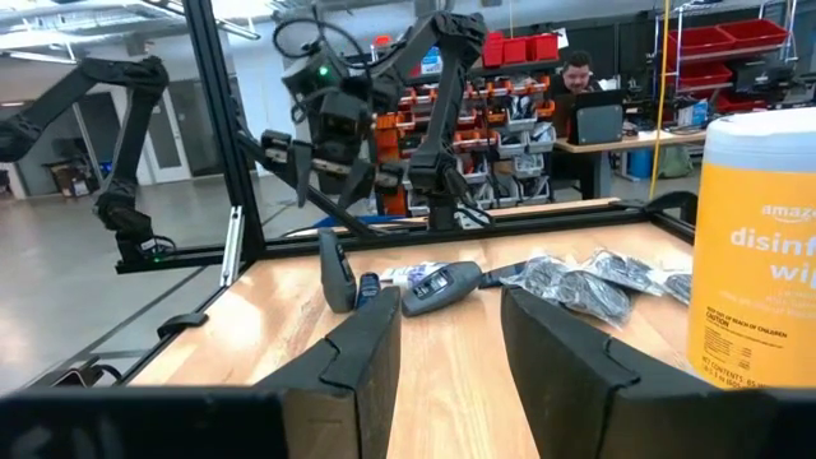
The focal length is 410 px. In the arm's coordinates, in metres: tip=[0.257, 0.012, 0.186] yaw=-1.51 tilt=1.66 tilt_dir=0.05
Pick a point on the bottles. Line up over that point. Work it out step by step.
Bottles: at (440, 287)
Where the gripper would land: below the image
Offset right in the image ≈ 0.006 m
Offset up in the image ≈ 0.381 m
Image right, in the arm's axes = (cos(yaw), sin(yaw)) = (cos(-1.51), sin(-1.51)) = (0.061, -0.998)
Image up, in the arm's axes = (-sin(yaw), cos(yaw)) = (0.998, 0.061)
Move = offset right * image right + offset up * image up = 0.006 * (0.061, -0.998) + 0.381 * (0.998, 0.061) = (0.381, 0.017) m
New position = tip + move = (0.257, 0.012) + (0.381, 0.017) = (0.638, 0.029) m
Length of the move = sqrt(0.381^2 + 0.017^2) = 0.381 m
Already lined up (within 0.02 m)? 0.381 >= 0.02, so no
